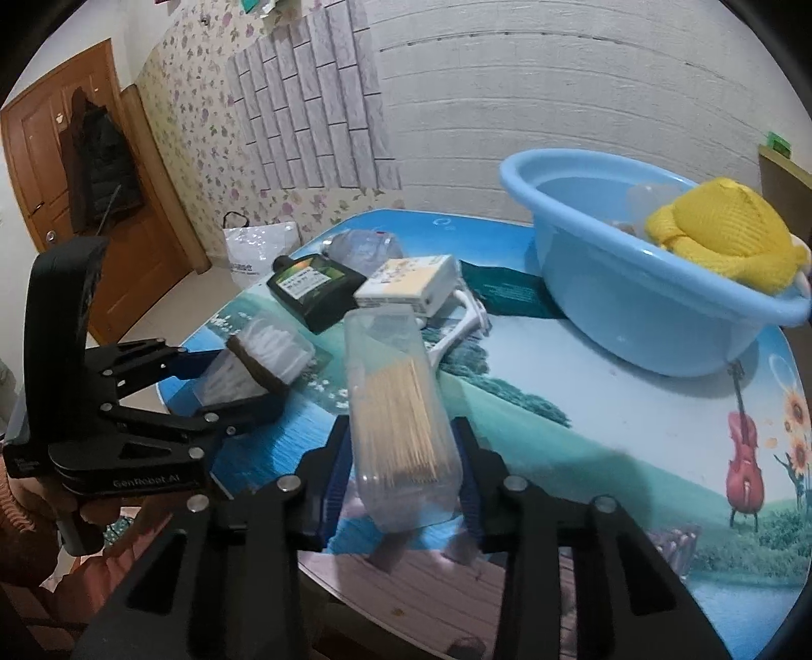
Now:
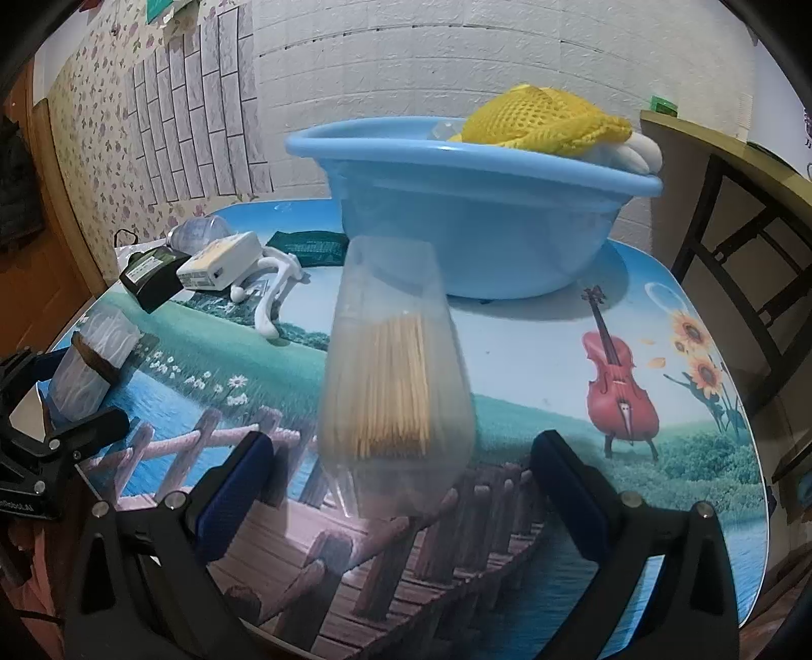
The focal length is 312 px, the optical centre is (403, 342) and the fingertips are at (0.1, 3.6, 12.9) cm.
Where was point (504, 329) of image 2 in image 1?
[670, 401]
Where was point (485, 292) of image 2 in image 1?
[668, 370]
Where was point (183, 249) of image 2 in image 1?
[349, 265]
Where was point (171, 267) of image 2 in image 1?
[346, 287]
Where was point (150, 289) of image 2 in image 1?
[321, 310]
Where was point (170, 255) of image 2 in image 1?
[335, 270]
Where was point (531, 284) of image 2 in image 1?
[700, 367]
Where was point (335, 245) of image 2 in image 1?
[533, 293]
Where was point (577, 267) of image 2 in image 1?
[735, 356]
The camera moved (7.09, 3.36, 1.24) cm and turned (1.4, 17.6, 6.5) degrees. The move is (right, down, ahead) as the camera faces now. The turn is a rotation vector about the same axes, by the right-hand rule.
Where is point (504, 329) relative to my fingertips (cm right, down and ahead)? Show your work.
In image 1: (670, 401)
Lens distortion: too large to triangulate
Depth ≈ 16.7 cm
Right of the camera ≈ 5.6 cm
Down from the camera ≈ -0.8 cm
Offset = (right, down, depth) − fingertips = (5.6, -0.8, 16.7) − (0.1, 3.6, 12.9) = (5.5, -4.4, 3.8) cm
Between the fingers? no
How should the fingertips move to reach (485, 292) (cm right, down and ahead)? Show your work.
In image 1: (668, 370)
Lens distortion: large, but it has little effect on this depth
Without the rotation = (668, 370) rotated by (-1.4, -17.6, -6.5) degrees = (536, 352)
Disparity in y = 352 − 292 = 60 px
Pixels from centre = 352 − 342 = 10 px
Depth = (focal length × move down − pixels from centre × move ahead) / disparity = (312 × 3.36 − 10 × 1.24) / 60 = (1048.32 − 12.4) / 60 = 1035.92 / 60 = 17.3 cm
Right of the camera ≈ 4.7 cm
Down from the camera ≈ -2.9 cm
Offset = (right, down, depth) − fingertips = (4.7, -2.9, 17.3) − (0.1, 3.6, 12.9) = (4.6, -6.5, 4.4) cm
Between the fingers? no
